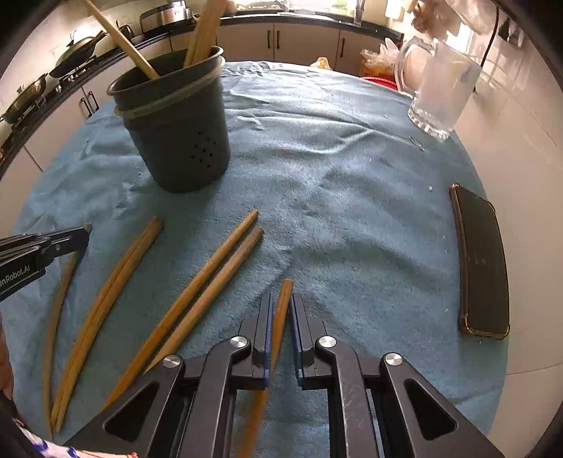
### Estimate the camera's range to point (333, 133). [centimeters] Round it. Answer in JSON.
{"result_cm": 20}

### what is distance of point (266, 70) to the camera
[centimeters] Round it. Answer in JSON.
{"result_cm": 29}

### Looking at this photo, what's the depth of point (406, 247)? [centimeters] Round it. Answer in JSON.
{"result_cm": 15}

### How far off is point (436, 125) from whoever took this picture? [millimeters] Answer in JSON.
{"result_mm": 223}

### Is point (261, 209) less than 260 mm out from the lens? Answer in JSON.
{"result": true}

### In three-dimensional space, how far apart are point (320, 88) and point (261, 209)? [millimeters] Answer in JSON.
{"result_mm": 248}

